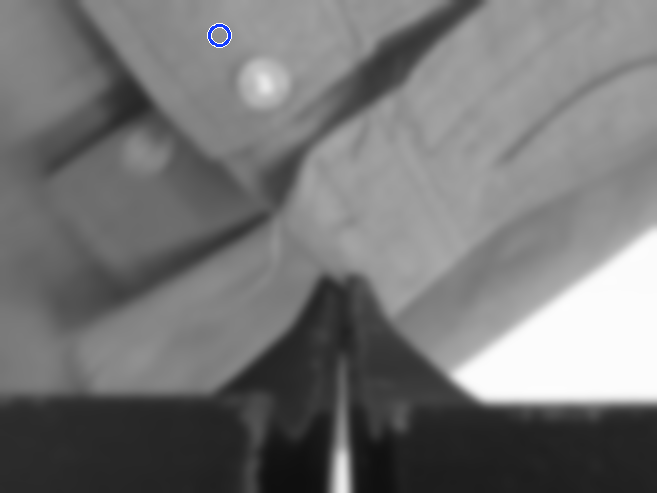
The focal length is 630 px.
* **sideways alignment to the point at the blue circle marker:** left: 1 inch
